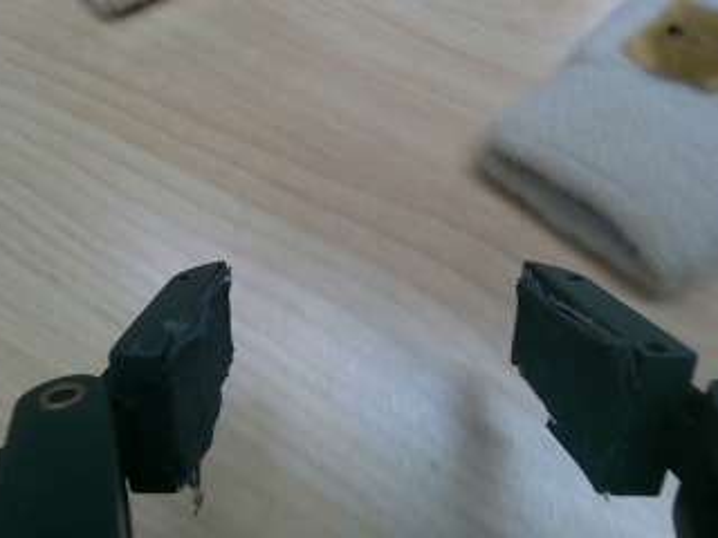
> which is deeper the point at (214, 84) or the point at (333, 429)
The point at (214, 84).
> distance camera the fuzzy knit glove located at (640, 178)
14.3 centimetres.
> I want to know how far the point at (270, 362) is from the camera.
13.3 centimetres.
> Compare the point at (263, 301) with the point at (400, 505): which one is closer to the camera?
The point at (400, 505).
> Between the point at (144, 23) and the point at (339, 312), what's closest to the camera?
The point at (339, 312).
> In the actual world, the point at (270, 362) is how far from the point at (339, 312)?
2.4 centimetres.
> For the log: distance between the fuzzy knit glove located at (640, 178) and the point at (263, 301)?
11.3 centimetres.
